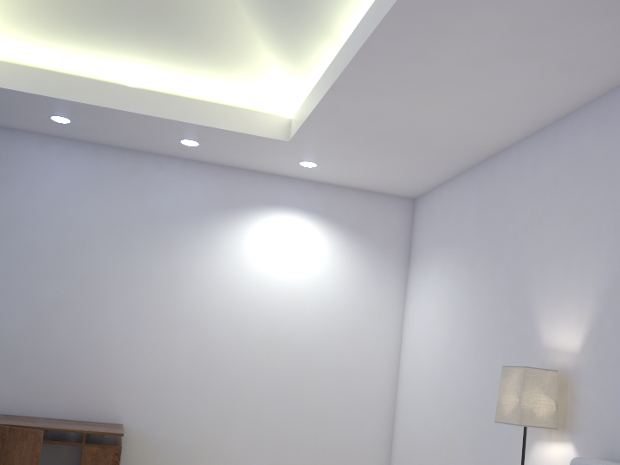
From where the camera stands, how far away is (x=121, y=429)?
15.6ft

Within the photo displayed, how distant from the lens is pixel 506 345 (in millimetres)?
4156

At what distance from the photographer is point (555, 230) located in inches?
152

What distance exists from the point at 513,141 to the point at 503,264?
71cm

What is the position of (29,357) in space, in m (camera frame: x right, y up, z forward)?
(-1.86, -0.83, 5.12)

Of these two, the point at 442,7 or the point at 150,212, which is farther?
the point at 150,212

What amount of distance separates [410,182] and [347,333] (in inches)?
47.4

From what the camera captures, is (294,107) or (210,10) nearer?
(210,10)

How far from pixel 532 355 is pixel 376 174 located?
6.51ft

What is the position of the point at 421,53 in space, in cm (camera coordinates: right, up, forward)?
(50, 79, 347)

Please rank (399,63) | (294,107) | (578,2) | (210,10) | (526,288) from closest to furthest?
(578,2), (399,63), (526,288), (210,10), (294,107)

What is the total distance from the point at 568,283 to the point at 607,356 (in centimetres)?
50

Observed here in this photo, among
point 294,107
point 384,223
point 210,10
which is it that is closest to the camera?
point 210,10

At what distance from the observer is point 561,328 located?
12.0 ft

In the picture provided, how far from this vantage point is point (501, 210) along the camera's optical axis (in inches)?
177

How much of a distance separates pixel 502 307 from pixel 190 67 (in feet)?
7.72

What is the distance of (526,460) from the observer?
12.3ft

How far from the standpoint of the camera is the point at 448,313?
5003mm

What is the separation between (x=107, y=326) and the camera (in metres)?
5.27

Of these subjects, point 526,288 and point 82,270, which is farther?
point 82,270

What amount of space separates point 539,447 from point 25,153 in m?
3.83

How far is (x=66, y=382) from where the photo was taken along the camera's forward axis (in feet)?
16.9

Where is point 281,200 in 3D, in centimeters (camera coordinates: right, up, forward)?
(-21, 23, 571)
